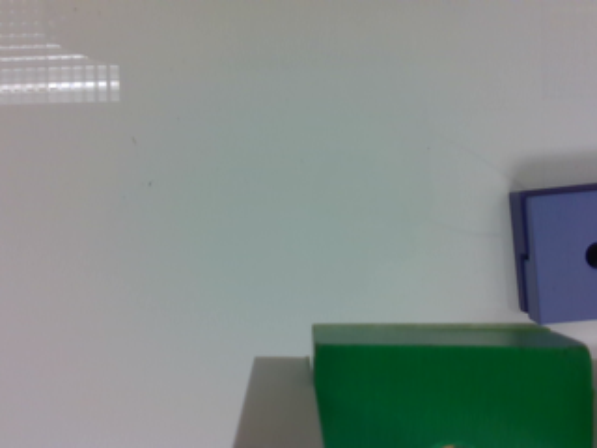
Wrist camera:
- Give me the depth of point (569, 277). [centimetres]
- Estimated at 35.7 cm.
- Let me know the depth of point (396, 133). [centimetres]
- Somewhere near 38.3 cm.
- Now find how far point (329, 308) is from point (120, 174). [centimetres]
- Somewhere around 16.8 cm.
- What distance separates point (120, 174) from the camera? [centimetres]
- Maybe 38.8 cm.
